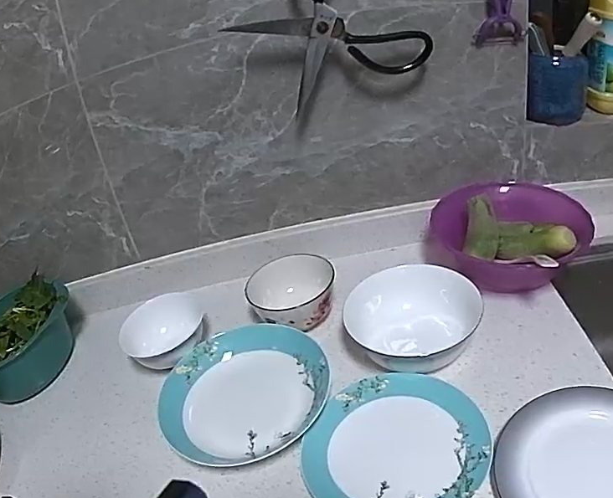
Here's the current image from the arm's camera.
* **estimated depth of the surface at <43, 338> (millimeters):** 628
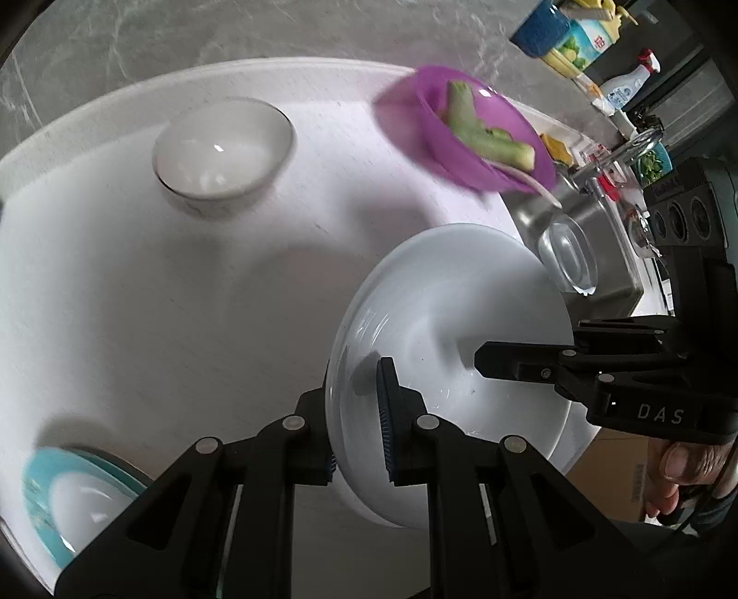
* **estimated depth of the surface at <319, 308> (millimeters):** 265
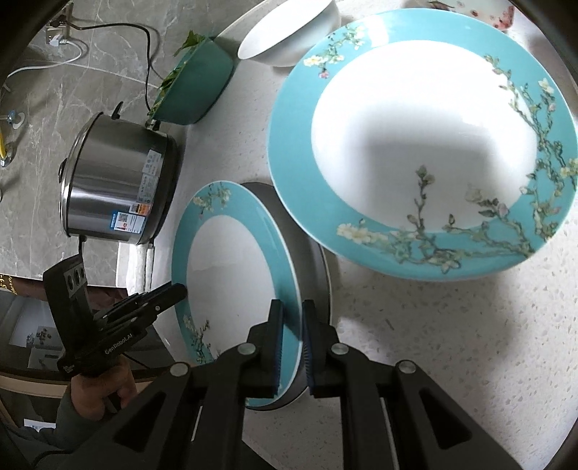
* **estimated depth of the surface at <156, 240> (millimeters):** 366
